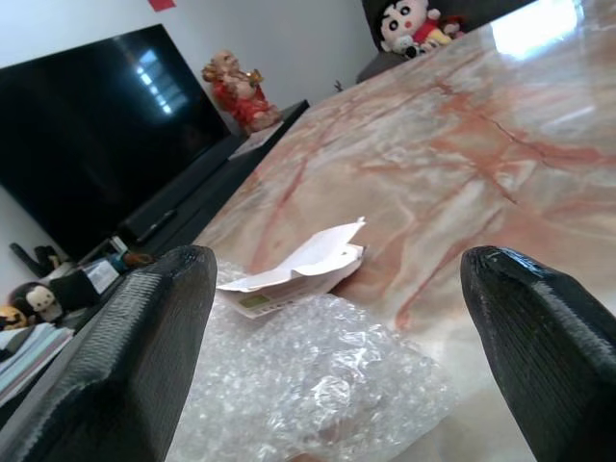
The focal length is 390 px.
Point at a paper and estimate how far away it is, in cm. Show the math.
Pixel: (325, 259)
Edges: (237, 308), (353, 245)
Apparent size = √((353 - 237)² + (308 - 245)²) = 132 px
Real size ≈ 9.1 cm
Distance from the camera = focal length · real size / apparent size = 390 · 9.1 / 132 = 26.9 cm
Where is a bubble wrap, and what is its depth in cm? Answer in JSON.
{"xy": [313, 379], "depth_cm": 17.4}
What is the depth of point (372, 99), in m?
0.706
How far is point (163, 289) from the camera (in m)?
0.071
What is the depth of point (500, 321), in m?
0.082
